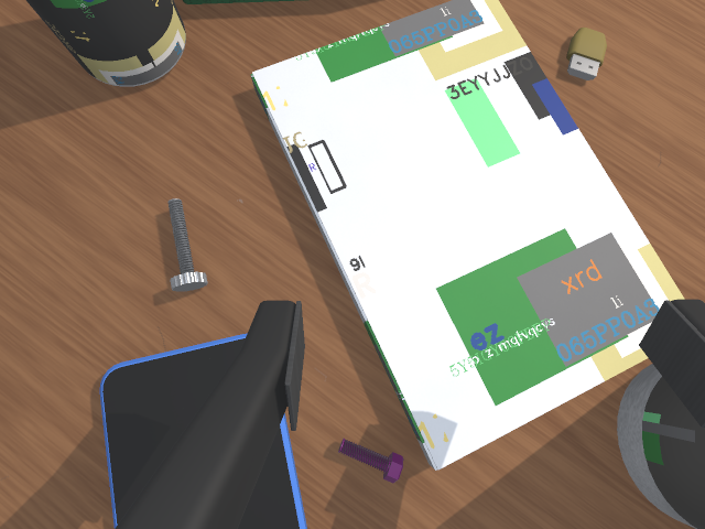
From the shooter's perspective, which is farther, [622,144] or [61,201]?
[622,144]

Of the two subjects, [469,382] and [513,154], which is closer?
[469,382]

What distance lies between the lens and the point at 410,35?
0.205 meters

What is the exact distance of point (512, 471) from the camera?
0.175 meters

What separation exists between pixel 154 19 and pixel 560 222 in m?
0.196

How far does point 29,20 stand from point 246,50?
10.9 centimetres

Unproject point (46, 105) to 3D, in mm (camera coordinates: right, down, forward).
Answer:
(-146, -76, 201)

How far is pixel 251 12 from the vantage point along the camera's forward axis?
0.218 m

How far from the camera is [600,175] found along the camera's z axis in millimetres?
194

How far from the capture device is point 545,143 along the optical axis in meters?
0.196

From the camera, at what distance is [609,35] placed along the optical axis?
0.743ft

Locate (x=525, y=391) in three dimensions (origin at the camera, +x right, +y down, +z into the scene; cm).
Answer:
(7.0, 5.1, 17.0)

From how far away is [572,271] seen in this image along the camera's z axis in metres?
0.183

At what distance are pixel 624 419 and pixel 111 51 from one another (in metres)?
0.267

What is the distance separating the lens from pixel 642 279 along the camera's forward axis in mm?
184

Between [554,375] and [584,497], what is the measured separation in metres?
0.053

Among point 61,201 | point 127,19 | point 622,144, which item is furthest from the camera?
point 622,144

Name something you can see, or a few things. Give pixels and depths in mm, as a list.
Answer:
- plug (586, 53): 215 mm
- bolt (375, 460): 167 mm
- book (465, 220): 185 mm
